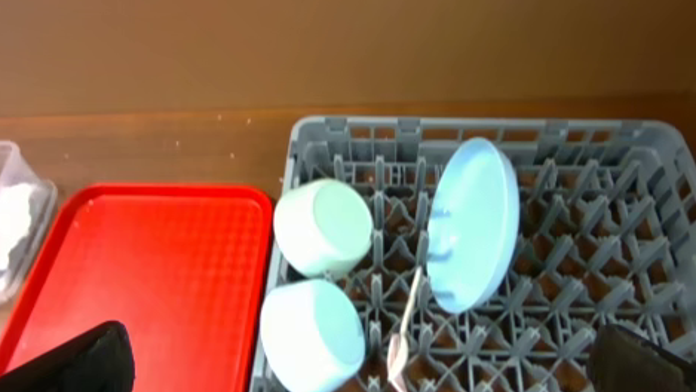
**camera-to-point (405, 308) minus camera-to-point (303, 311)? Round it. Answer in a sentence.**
Depth difference is 12 centimetres.

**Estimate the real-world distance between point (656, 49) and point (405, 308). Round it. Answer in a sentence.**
The distance is about 53 centimetres.

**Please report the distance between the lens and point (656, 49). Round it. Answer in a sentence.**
It's roughly 68 centimetres from the lens.

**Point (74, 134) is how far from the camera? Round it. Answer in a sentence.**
I'd say 77 centimetres.

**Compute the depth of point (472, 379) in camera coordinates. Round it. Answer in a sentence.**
That's 52 centimetres.

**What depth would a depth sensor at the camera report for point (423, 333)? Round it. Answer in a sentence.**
Its depth is about 53 centimetres.

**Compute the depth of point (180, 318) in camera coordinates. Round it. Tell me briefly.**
About 59 centimetres.

